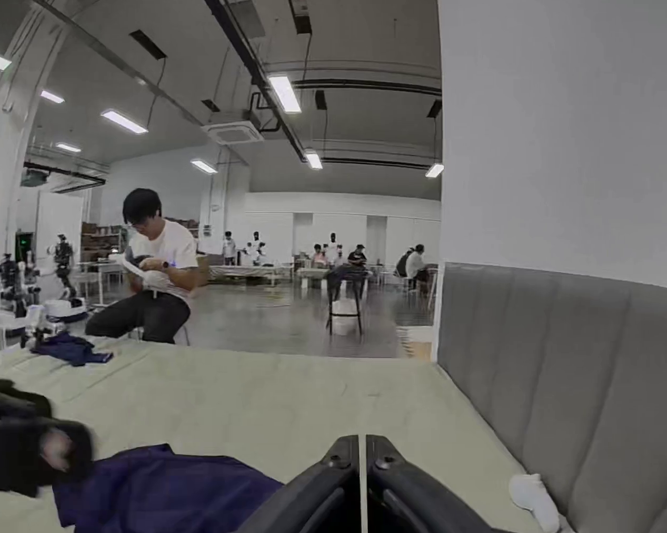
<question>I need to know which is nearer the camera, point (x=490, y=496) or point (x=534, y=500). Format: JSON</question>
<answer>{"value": "point (x=534, y=500)"}</answer>
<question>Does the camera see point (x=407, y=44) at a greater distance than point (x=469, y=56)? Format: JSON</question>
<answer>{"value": true}</answer>
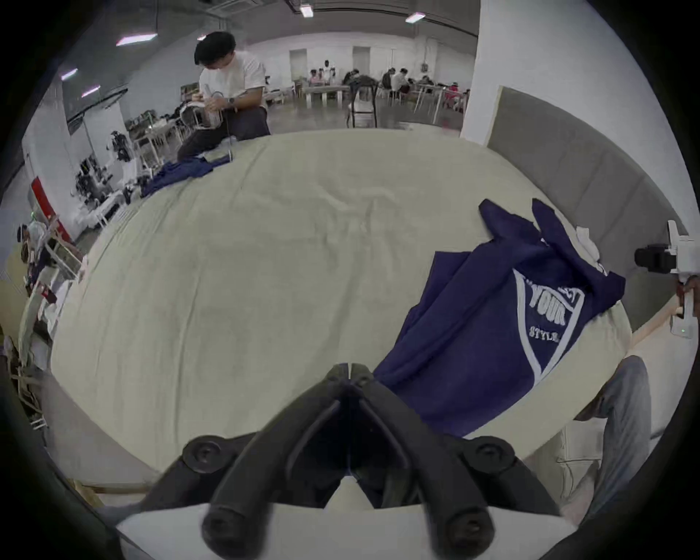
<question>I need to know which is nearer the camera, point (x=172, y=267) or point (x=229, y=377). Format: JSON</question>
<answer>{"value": "point (x=229, y=377)"}</answer>
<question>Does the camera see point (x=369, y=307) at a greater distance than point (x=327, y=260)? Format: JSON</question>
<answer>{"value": false}</answer>
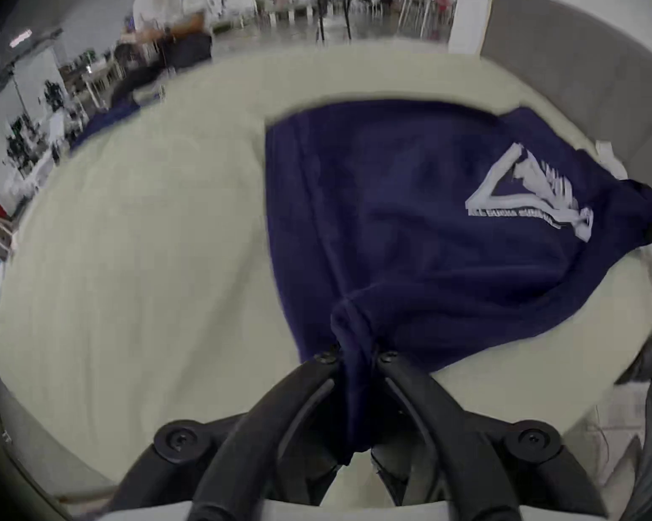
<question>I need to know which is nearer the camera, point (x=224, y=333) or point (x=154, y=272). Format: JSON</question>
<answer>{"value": "point (x=224, y=333)"}</answer>
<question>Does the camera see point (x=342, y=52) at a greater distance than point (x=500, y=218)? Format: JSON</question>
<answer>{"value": true}</answer>
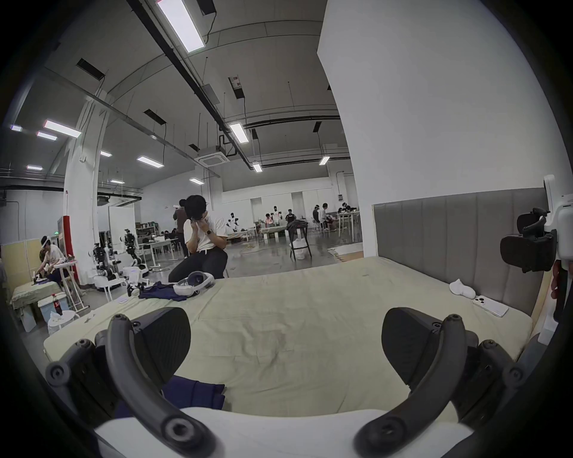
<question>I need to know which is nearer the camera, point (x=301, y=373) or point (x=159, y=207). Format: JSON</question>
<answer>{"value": "point (x=301, y=373)"}</answer>
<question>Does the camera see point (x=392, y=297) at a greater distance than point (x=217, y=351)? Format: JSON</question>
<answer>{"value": true}</answer>
